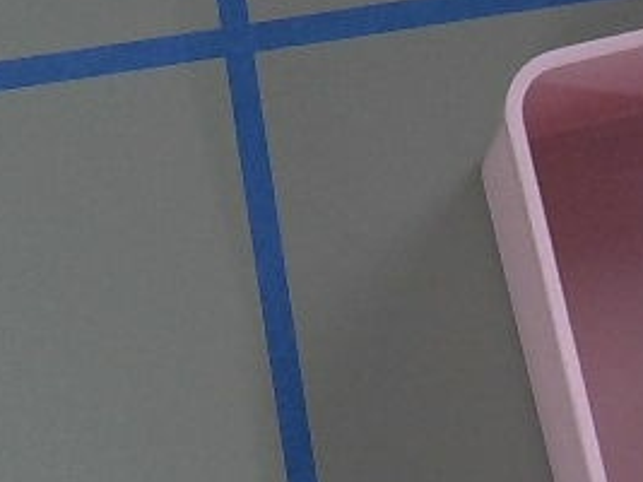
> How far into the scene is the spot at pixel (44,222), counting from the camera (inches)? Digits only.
15.0
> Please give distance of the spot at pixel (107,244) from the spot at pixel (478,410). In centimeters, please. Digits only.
13.9
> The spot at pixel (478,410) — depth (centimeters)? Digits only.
38.1
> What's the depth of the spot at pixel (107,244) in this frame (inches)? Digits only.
15.0
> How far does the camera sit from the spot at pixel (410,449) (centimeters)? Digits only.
38.0
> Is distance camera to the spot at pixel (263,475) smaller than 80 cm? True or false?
true
